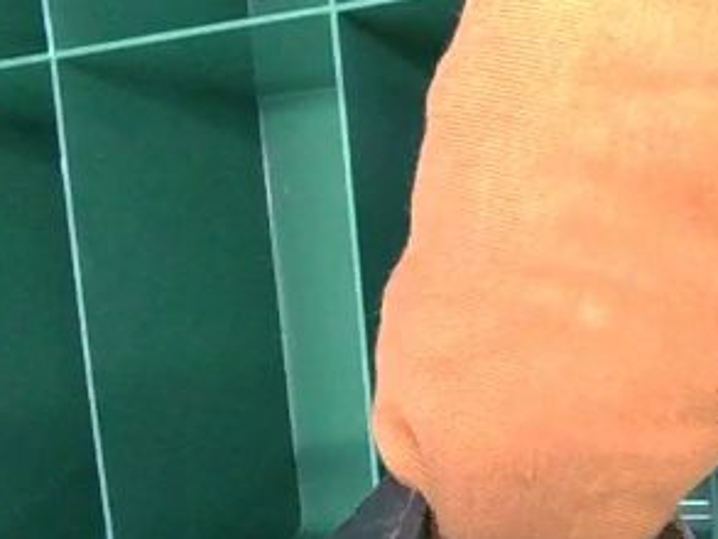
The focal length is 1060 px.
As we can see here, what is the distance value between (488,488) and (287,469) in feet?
0.555

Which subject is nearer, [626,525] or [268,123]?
[626,525]

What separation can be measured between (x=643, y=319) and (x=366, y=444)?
16.6cm

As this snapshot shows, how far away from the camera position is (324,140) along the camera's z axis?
0.868 ft

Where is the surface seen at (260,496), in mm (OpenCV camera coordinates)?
(-22, 55, 261)

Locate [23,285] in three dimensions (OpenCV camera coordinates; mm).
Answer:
(-79, 5, 276)

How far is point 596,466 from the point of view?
10.2 centimetres

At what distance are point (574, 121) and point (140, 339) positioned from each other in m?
0.151

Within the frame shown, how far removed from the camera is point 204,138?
0.257 meters

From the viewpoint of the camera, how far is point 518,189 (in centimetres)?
10.4

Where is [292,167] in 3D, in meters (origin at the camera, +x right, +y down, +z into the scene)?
(-0.014, -0.024, 0.269)

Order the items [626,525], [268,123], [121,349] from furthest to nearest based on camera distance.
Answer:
[268,123] → [121,349] → [626,525]

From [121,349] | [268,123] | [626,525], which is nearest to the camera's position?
[626,525]

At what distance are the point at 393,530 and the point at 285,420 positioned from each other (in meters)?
0.169

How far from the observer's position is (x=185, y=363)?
24.5 cm

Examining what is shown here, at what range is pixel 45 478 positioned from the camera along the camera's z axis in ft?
0.903

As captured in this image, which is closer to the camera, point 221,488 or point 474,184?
point 474,184

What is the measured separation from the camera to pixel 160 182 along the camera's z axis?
0.244 m

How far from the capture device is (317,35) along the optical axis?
0.217 metres

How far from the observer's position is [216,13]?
26.2cm

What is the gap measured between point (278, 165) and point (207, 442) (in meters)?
0.070
